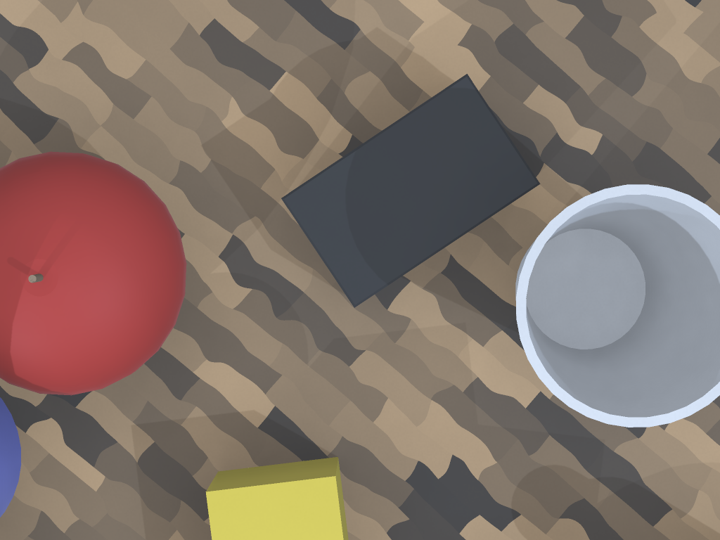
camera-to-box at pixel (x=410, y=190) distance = 514 mm
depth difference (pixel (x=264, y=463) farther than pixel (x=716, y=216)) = 117 mm
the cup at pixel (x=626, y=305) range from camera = 554 mm
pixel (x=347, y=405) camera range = 560 mm
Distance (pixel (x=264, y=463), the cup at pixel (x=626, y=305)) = 147 mm
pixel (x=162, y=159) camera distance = 557 mm
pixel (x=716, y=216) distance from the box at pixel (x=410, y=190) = 113 mm
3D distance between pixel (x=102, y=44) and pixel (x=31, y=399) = 135 mm
